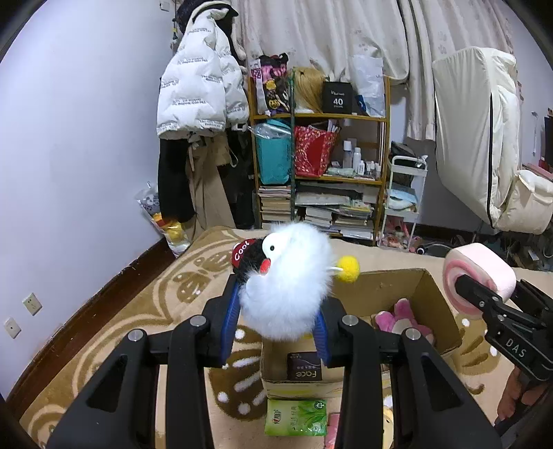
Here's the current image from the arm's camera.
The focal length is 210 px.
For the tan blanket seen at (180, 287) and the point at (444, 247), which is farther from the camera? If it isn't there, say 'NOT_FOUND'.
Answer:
The point at (444, 247), by depth.
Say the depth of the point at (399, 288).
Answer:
Roughly 11.0 inches from the viewpoint.
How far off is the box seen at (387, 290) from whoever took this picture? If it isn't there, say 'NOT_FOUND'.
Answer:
About 11.1 inches.
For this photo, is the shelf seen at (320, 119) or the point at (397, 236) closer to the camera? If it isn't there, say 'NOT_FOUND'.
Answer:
The shelf seen at (320, 119) is closer.
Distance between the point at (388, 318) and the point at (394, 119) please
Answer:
About 46.8 inches.
